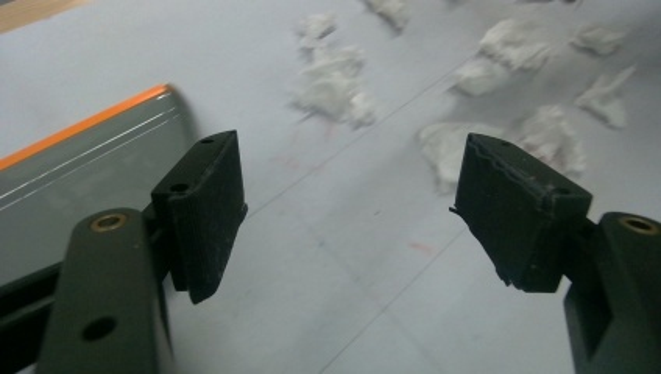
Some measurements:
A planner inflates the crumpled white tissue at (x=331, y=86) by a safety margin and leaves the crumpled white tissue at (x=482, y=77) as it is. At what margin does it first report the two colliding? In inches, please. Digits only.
2.5

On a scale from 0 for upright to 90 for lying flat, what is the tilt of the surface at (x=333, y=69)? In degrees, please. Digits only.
79

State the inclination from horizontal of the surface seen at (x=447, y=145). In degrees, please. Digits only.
13

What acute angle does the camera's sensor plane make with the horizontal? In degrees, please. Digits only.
30

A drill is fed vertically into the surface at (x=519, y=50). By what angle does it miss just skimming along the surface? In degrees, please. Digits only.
87

